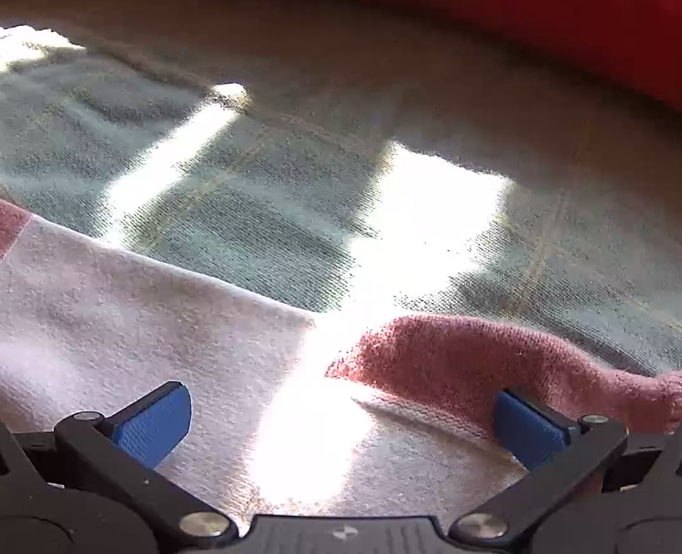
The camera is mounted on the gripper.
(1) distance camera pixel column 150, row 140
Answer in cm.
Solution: 25.7 cm
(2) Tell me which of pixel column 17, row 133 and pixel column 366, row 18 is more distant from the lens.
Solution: Pixel column 366, row 18
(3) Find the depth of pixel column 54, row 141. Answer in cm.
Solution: 25.8 cm
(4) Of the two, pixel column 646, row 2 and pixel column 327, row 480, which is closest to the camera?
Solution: Pixel column 327, row 480
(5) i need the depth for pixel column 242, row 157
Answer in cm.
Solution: 24.8 cm
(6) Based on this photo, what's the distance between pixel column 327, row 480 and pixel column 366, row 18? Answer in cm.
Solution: 33.8 cm
